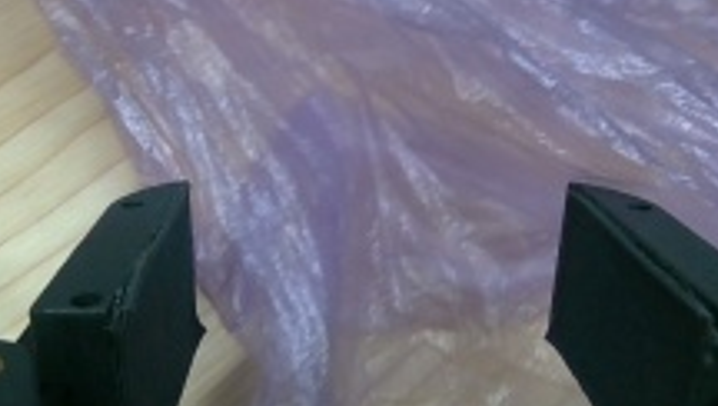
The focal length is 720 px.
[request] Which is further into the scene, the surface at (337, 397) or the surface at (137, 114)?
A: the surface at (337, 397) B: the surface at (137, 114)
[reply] B
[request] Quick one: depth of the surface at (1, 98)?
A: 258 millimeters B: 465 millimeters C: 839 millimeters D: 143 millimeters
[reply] D
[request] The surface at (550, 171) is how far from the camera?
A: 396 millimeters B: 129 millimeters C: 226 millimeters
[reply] B
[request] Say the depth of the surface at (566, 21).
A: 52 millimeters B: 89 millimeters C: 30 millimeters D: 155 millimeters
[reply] D
